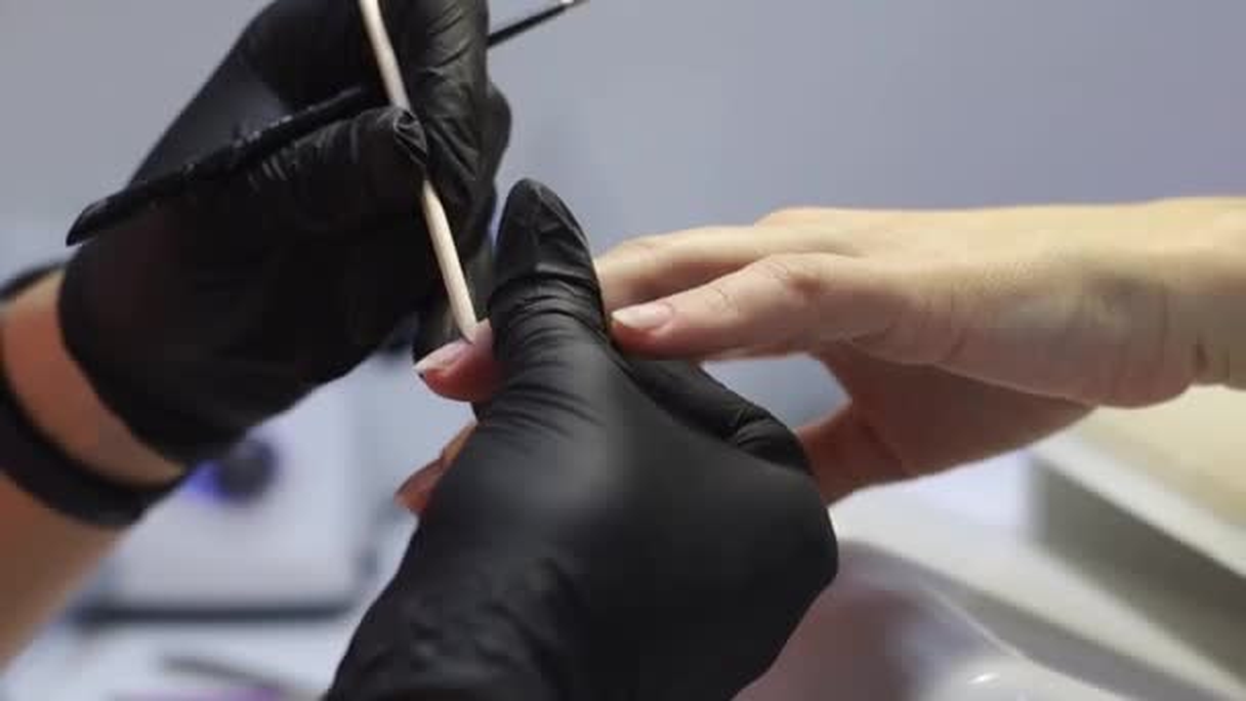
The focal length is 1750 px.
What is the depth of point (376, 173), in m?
0.393
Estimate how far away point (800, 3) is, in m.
0.593
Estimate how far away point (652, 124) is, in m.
0.608
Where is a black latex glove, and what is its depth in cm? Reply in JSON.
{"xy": [248, 277], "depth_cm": 43.1}
